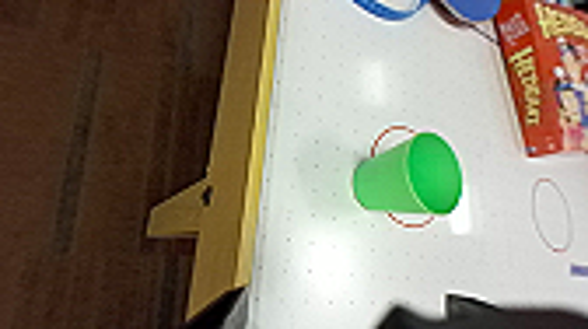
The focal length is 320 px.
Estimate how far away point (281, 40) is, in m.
0.35
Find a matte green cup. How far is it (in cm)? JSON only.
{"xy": [407, 180], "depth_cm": 27.6}
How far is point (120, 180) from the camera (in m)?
0.92
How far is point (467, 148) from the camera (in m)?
0.47
